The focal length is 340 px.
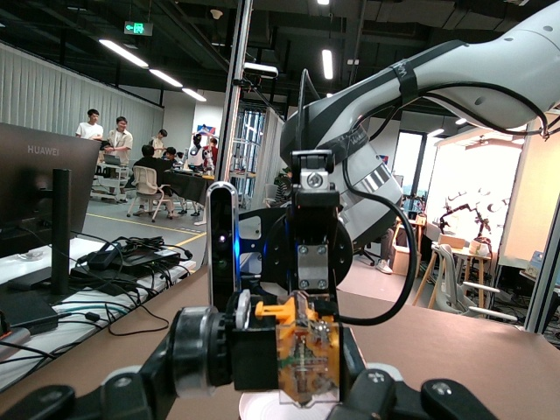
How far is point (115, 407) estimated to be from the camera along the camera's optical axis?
9.6 cm

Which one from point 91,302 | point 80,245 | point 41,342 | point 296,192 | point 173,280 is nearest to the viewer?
point 296,192

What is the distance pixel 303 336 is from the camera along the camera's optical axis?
128 millimetres

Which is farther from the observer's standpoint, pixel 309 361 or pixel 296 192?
pixel 296 192

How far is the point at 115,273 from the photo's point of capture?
105.9 cm

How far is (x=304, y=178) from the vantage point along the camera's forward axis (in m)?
0.29

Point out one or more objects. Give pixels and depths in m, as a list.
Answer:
- switch [301, 353]: 0.127 m

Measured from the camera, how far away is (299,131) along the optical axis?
413mm

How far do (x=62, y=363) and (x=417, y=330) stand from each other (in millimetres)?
919

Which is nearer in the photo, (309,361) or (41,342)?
(309,361)

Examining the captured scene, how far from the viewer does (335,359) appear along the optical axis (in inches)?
5.08

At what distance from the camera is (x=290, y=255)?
340 mm

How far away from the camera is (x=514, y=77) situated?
1.375 ft

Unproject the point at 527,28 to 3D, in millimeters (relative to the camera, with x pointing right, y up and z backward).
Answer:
(313, 237, -431)

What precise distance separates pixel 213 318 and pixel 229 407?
0.53m

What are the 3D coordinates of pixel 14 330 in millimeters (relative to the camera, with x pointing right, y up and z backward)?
(-539, -234, -676)

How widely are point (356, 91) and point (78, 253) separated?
1.19 m

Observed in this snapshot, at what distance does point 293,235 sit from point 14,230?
2.731 ft
